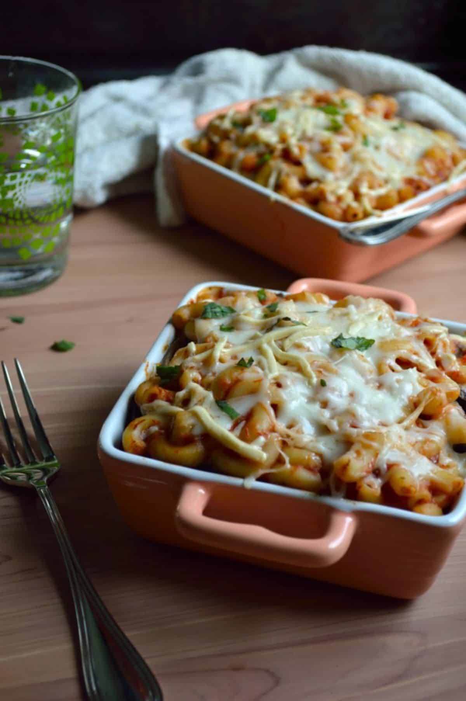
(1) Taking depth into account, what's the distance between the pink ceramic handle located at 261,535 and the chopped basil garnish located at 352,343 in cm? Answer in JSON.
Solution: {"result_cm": 11.4}
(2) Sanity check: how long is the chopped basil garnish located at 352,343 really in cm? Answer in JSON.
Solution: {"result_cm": 2.0}
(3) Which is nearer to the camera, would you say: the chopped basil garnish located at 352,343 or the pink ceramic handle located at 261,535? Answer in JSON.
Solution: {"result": "pink ceramic handle"}
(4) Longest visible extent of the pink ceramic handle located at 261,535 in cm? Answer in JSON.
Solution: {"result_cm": 6.8}
